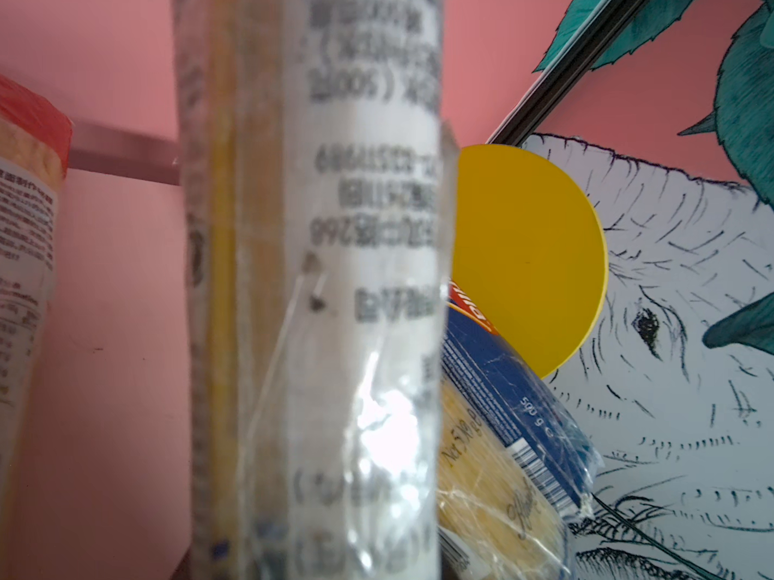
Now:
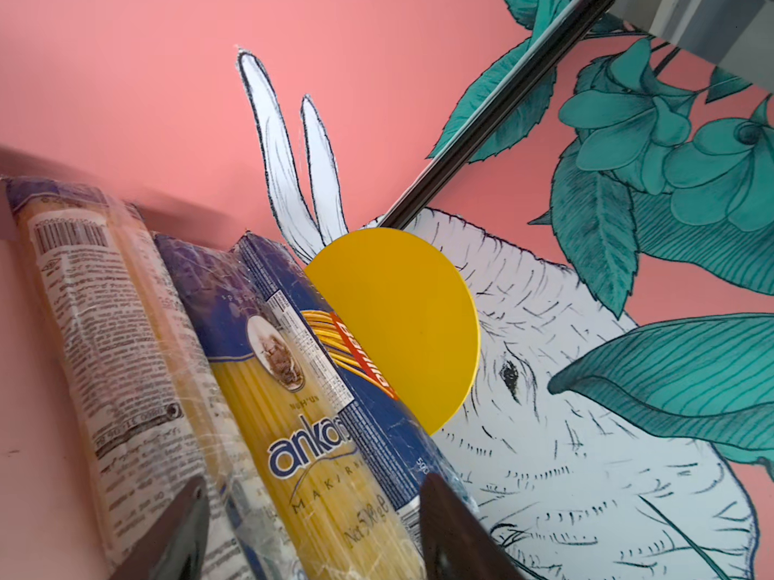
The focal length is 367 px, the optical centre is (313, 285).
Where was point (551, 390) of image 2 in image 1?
[709, 342]
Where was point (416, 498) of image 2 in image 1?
[520, 440]
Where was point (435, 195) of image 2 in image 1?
[546, 116]
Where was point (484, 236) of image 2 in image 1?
[614, 158]
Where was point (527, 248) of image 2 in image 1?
[677, 166]
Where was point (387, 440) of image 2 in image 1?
[483, 376]
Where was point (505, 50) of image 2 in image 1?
out of view
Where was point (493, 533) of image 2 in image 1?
[619, 506]
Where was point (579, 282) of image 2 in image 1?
[759, 203]
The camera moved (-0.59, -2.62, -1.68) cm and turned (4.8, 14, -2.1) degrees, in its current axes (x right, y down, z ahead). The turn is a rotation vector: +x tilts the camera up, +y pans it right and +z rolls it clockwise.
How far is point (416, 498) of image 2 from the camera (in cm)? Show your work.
Match in image 1: (520, 440)
Lens distortion: small, but non-square pixels can throw off triangulation
Depth: about 23.5 cm
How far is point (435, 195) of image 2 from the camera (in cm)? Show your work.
Match in image 1: (546, 116)
Lens distortion: small, but non-square pixels can throw off triangulation
Depth: about 66.4 cm
